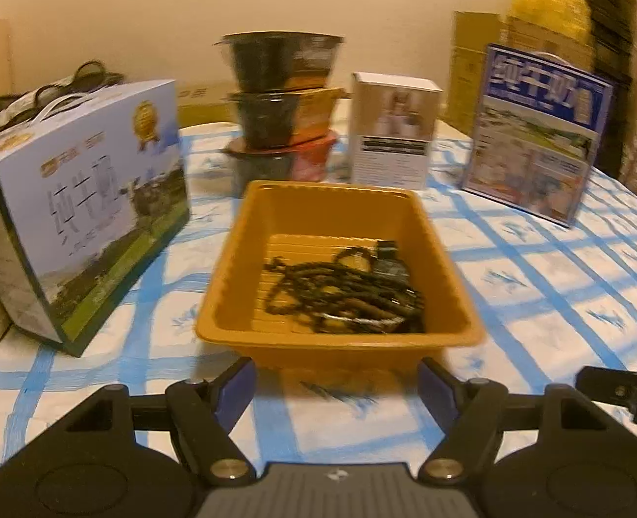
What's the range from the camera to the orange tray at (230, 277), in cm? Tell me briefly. Close to 30.2 centimetres.
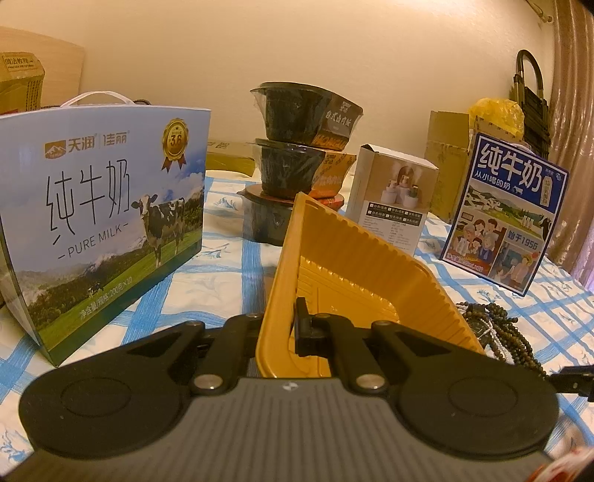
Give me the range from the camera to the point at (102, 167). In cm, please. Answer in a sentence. The depth is 18.3 centimetres.
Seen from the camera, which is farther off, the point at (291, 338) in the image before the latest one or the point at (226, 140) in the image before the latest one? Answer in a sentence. I'd go with the point at (226, 140) in the image before the latest one.
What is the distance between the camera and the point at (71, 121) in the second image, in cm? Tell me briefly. Somewhere near 13.8 centimetres.
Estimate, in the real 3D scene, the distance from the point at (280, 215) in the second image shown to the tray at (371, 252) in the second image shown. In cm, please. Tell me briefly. 15.5 centimetres or so.
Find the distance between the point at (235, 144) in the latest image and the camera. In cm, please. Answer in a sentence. Its depth is about 103.7 centimetres.
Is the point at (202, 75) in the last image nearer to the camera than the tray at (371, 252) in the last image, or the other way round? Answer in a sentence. That would be the tray at (371, 252) in the last image.
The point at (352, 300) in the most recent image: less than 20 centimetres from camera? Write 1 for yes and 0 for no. 0
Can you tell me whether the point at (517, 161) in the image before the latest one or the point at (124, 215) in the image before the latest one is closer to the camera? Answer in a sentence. That would be the point at (124, 215) in the image before the latest one.
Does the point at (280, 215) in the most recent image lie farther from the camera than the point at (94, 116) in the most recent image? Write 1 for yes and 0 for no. 1
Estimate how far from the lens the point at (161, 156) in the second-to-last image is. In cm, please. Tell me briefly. Close to 40.4 centimetres.
